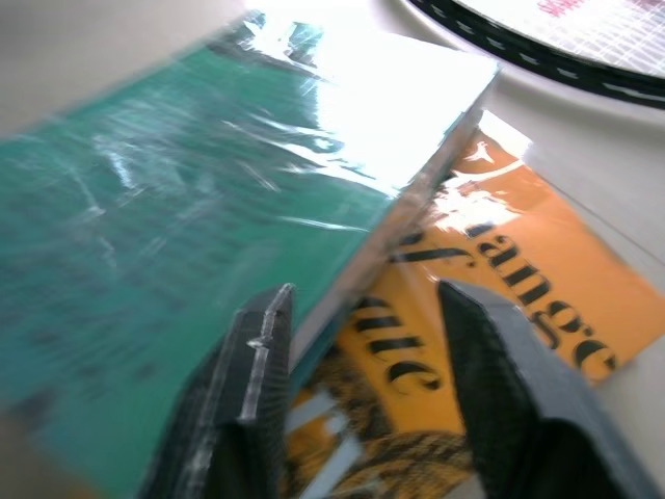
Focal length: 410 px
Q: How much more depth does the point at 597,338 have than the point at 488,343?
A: 6.9 cm
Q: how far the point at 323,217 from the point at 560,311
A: 9.0 cm
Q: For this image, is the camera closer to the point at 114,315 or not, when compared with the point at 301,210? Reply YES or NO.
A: YES
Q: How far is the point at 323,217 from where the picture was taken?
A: 13.7 cm
